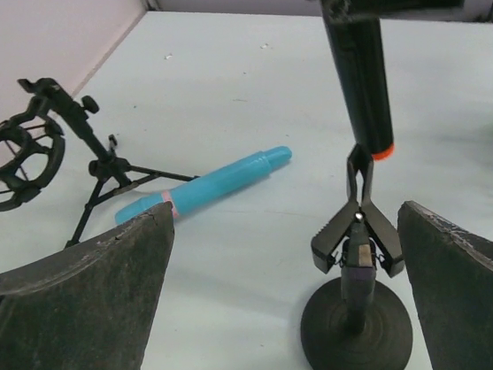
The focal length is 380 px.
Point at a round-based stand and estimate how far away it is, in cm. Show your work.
Pixel: (373, 351)
Edge pixels: (301, 326), (411, 326)
Apparent span = 411 − 301 = 110 px
Real span ≈ 10.7 cm
Distance from the camera = focal length × real span ÷ apparent span = 380 × 10.7 ÷ 110 = 37.0 cm
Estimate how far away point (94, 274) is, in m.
0.087
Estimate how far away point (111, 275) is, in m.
0.096
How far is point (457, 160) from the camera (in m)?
0.493
